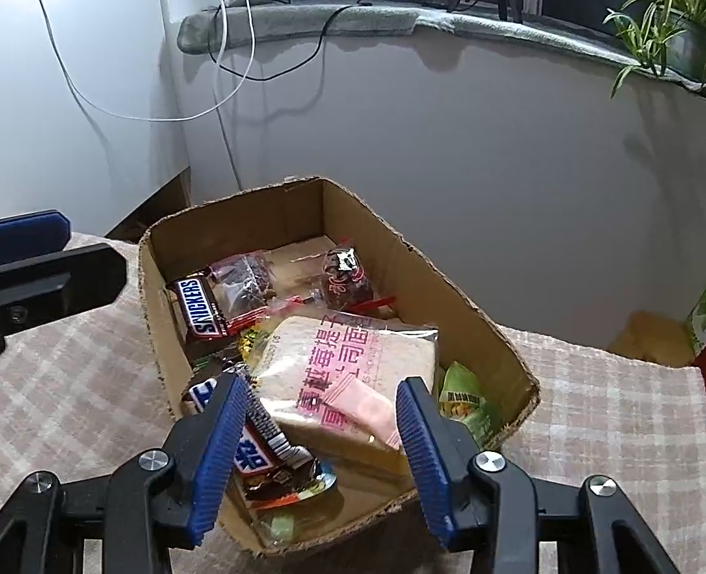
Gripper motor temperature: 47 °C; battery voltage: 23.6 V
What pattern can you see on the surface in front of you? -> It has a pale pinkish-beige and white checked pattern.
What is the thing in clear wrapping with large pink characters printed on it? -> It is a packaged piece of bread.
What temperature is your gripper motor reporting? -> 47 °C
Which is the more faraway one, the green packet at 466,399 or point 484,15? -> point 484,15
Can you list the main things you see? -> Cardboard box, wrapped bread, Snickers bar, other snack packets, cloth, cables, plant
Judging from the image, how far is the green packet at 466,399 from the open brown cardboard box at 470,321 in cm? -> 4.6 cm
Of the two, the pale pink packet at 363,415 and the open brown cardboard box at 470,321, which one is farther back? -> the open brown cardboard box
